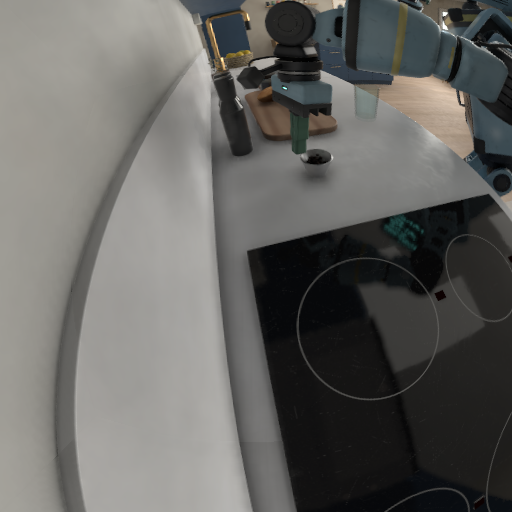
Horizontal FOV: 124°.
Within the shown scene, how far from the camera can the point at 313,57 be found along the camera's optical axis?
257 mm

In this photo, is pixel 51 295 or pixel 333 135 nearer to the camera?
pixel 51 295

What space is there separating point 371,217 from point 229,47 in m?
3.692

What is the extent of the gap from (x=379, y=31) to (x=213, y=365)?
15.24 inches

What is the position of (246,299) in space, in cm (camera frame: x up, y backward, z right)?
(-5.6, -30.0, -1.2)

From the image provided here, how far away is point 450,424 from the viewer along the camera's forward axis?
0.488ft

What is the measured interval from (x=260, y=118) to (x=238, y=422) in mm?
678

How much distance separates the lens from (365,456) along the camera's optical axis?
160 millimetres

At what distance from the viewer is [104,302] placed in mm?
90

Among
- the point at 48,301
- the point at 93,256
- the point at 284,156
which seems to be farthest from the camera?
the point at 284,156

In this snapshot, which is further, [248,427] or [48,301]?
[248,427]

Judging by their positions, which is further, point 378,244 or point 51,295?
point 378,244

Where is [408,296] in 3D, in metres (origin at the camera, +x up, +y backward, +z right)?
(-0.051, -0.250, 0.190)

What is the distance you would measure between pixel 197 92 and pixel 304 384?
68.4cm

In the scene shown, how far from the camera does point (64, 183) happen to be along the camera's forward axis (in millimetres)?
88

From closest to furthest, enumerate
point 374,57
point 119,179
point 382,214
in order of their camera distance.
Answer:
1. point 119,179
2. point 374,57
3. point 382,214

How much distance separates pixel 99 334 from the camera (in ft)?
0.263

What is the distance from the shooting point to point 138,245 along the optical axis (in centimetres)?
13.3

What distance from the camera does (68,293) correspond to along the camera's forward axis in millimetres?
82

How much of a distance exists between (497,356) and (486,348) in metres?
0.024

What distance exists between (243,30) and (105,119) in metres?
3.781

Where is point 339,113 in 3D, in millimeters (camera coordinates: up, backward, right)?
(419, -579, 246)

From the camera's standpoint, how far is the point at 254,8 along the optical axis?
3363mm
